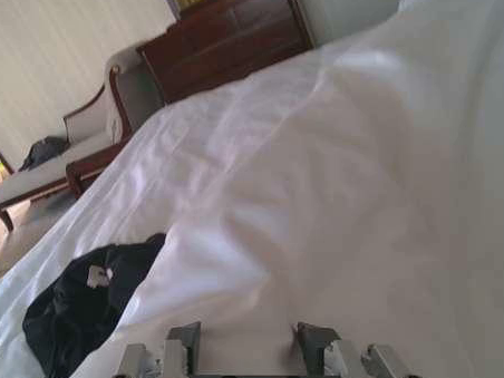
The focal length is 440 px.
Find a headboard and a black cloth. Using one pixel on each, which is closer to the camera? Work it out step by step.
Headboard: pixel (246, 28), depth ~ 290.6 cm
Black cloth: pixel (46, 149), depth ~ 387.7 cm
Comparison: 290.6 < 387.7
Answer: headboard
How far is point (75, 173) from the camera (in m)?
2.033
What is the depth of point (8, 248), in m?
3.569
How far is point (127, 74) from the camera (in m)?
3.098
